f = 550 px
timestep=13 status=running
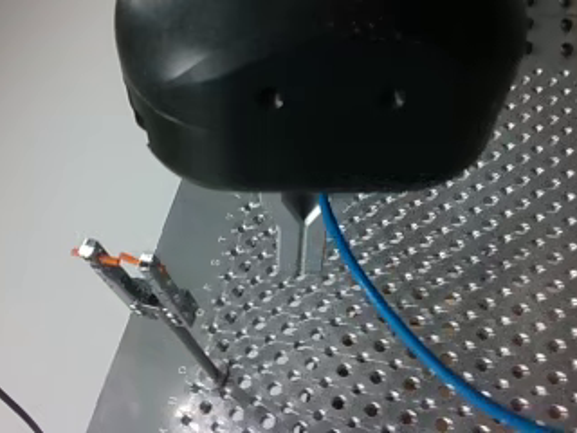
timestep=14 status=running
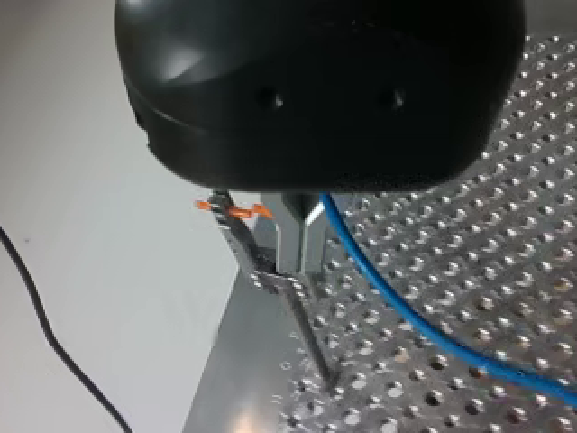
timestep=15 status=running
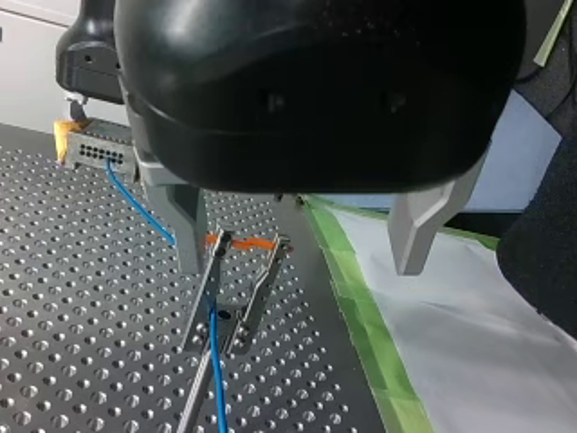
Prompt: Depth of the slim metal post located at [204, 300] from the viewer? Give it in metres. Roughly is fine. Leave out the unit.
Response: 0.23

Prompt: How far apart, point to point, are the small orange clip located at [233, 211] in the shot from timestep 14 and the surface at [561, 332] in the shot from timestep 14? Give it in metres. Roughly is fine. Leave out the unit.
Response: 0.21

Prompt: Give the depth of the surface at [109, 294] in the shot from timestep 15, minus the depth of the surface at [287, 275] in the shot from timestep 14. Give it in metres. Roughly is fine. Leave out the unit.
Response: 0.20

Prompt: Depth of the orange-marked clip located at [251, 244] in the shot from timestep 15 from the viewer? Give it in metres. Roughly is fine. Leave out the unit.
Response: 0.22

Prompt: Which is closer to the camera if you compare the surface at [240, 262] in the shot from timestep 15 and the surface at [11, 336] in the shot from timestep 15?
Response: surface at [11, 336] in the shot from timestep 15

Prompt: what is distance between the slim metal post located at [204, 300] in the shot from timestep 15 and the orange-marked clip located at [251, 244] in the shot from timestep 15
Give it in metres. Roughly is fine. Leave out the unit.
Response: 0.03

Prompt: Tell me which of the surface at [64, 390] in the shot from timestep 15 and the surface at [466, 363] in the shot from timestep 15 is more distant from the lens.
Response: surface at [466, 363] in the shot from timestep 15

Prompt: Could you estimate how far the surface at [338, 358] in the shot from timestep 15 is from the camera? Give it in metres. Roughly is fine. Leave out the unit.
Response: 0.44

